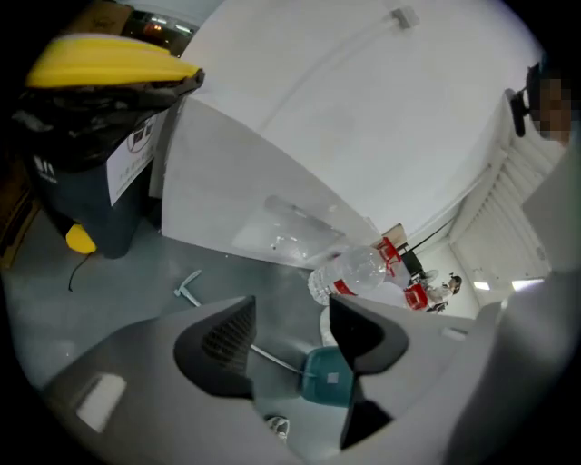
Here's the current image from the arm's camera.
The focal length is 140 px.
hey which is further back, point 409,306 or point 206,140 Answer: Point 409,306.
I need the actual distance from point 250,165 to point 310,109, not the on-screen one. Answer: About 12.1 inches.
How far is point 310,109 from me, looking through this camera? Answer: About 14.6 inches.
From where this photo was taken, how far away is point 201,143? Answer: About 9.2 inches.
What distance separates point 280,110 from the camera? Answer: About 14.2 inches.
